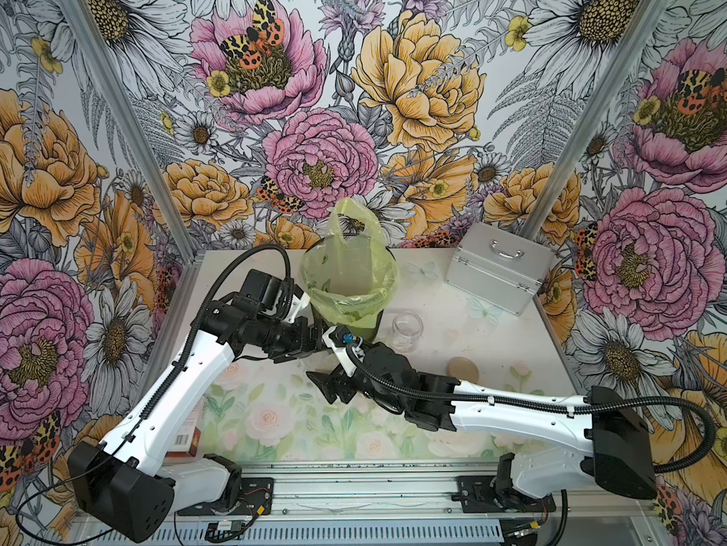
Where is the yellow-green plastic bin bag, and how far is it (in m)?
(350, 274), 0.987 m
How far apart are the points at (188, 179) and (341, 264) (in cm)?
54.4
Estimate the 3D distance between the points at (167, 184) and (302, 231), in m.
0.442
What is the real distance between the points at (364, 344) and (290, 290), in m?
0.163
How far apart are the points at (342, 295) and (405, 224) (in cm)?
53.2
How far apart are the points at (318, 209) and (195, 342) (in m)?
0.740
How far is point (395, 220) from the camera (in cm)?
118.0
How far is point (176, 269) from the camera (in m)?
1.199
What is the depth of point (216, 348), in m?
0.487
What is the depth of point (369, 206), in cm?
113.0
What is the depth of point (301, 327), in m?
0.641
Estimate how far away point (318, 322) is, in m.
0.651
